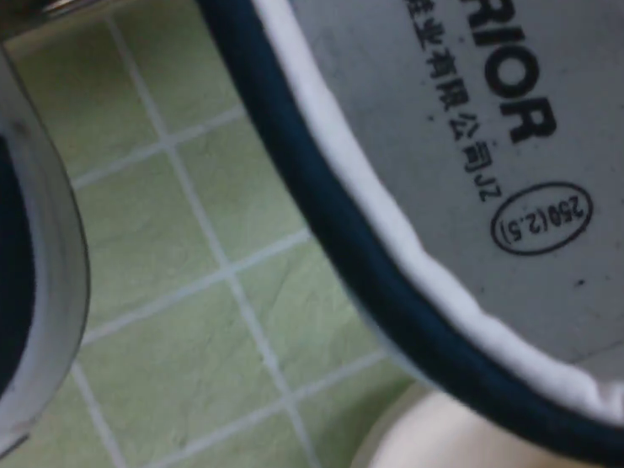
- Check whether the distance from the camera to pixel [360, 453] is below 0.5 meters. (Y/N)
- Y
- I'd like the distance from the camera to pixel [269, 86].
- 0.066 meters
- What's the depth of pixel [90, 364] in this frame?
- 0.218 meters
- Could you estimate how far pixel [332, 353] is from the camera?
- 0.217 meters
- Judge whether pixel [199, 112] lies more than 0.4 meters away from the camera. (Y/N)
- N
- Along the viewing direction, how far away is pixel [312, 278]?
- 0.219 meters
